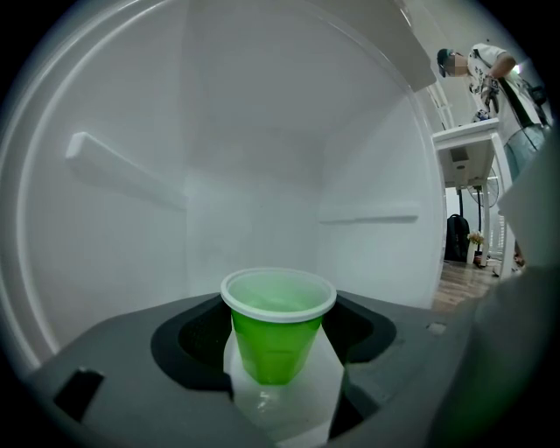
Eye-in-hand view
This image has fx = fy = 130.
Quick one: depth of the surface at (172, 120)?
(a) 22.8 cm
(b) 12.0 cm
b
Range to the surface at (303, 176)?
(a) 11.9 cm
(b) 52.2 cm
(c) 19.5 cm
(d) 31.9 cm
c
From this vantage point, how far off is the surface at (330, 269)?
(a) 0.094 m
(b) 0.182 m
b
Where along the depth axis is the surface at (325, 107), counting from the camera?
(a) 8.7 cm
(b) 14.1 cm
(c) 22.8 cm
b
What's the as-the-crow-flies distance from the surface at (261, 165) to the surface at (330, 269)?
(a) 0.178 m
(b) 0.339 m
a
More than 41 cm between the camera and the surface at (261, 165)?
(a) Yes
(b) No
b
